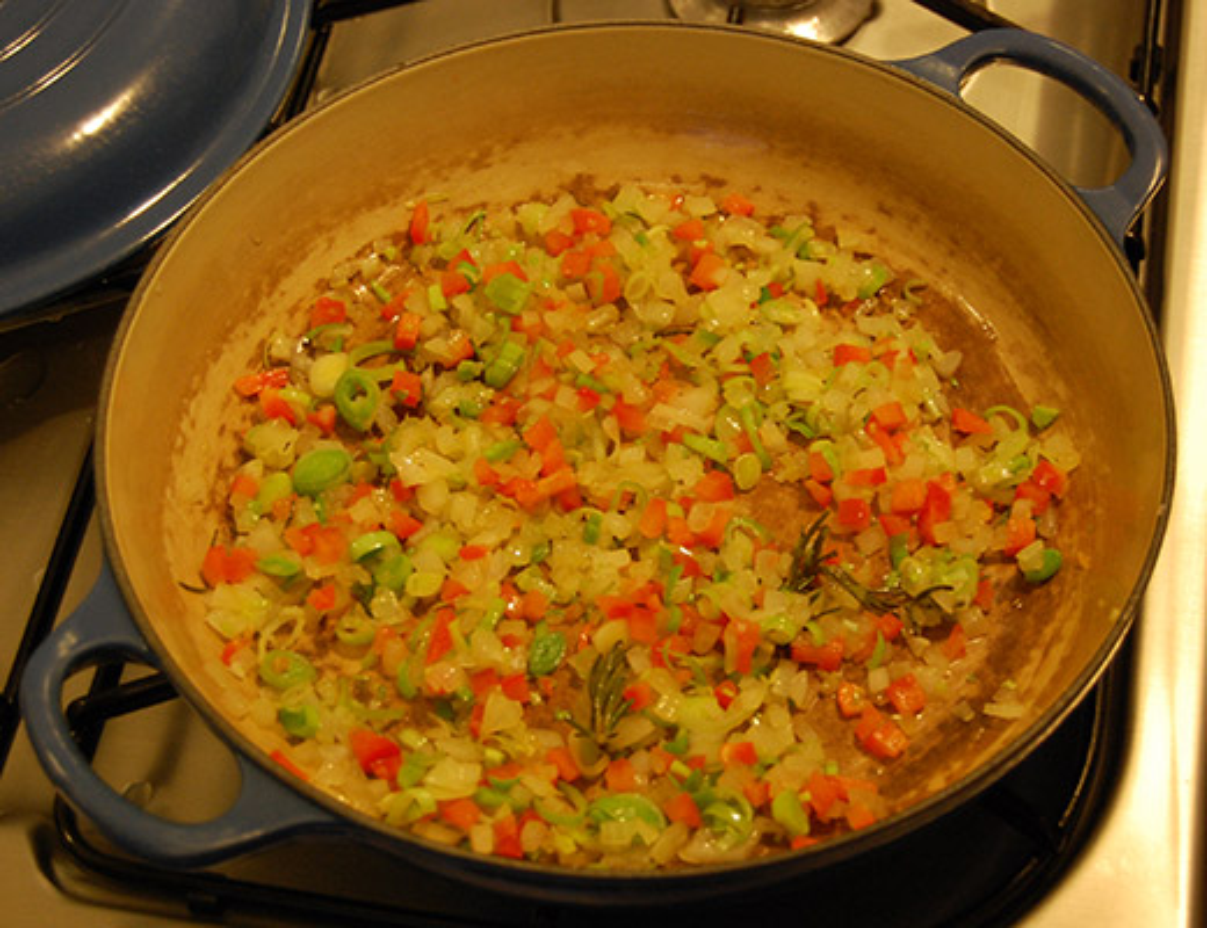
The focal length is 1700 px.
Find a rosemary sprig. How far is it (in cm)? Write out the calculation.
Location: (857, 590)
Endpoints: (792, 553), (931, 622)
Size in pixels = √((931 - 792)² + (622 - 553)²) = 155 px
Actual size ≈ 4.0 cm
Depth = focal length · actual size / size in pixels = 1700 · 4.0 / 155 = 43.9 cm
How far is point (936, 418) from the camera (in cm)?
47.0
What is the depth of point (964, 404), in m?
0.475
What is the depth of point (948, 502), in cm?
44.9
